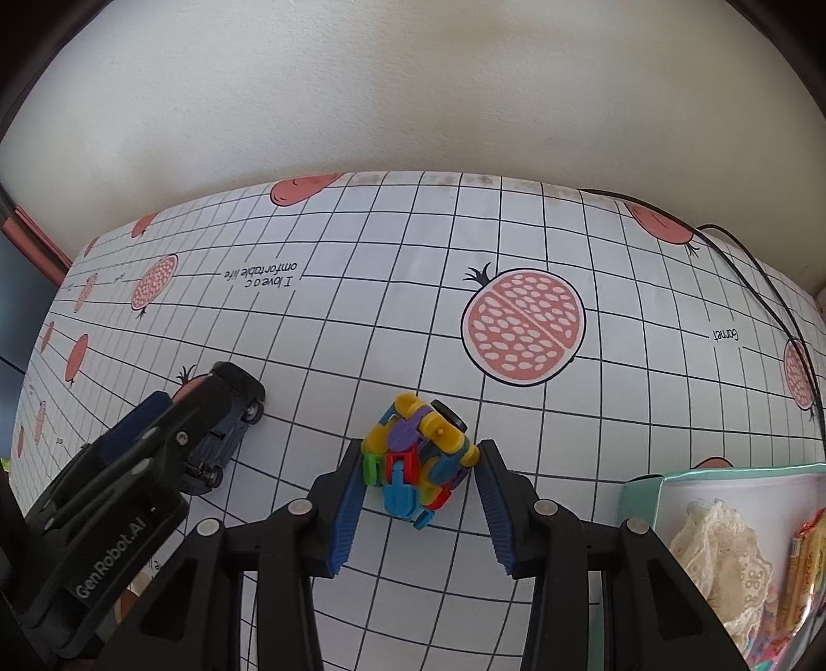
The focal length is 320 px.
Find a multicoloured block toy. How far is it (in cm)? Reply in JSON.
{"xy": [419, 452], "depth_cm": 10.1}
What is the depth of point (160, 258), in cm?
23.5
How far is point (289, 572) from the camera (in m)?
0.05
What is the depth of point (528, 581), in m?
0.11
